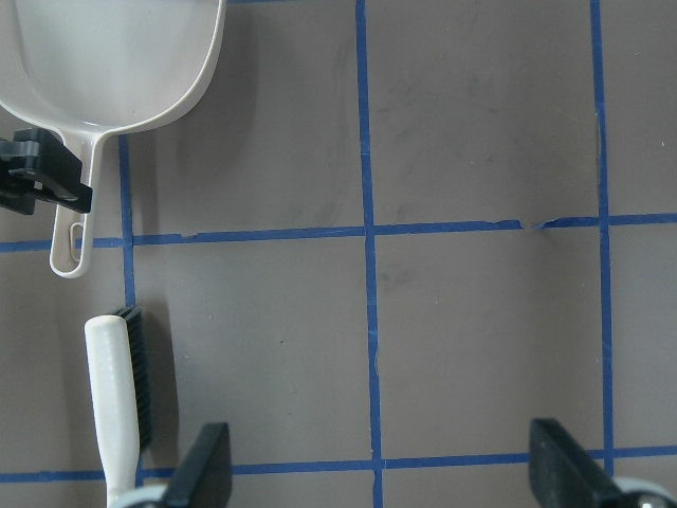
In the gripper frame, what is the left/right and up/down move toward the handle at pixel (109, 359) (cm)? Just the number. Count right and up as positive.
-22.2, -6.3
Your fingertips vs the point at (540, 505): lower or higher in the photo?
higher
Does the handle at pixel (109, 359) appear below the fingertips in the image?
no
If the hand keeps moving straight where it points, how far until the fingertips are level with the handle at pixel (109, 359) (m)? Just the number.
0.278
